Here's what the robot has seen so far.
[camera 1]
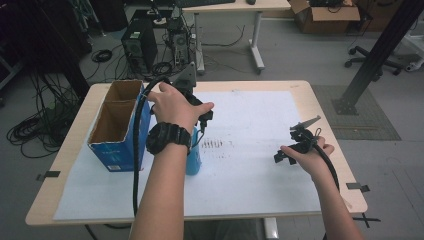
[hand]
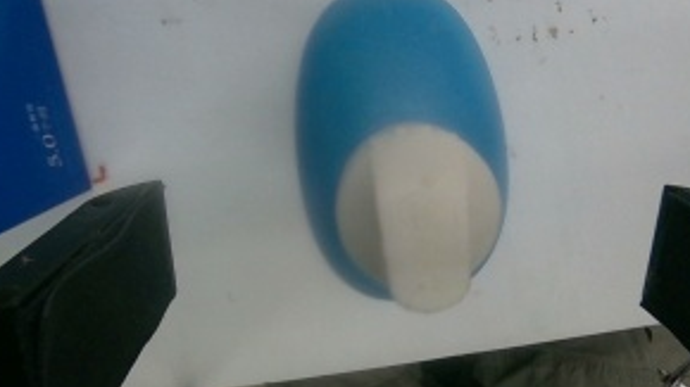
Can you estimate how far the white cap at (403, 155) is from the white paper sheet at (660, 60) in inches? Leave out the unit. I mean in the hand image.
9.9
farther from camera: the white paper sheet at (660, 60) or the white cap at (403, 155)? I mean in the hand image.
white paper sheet
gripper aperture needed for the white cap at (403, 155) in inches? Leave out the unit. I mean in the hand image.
1.3
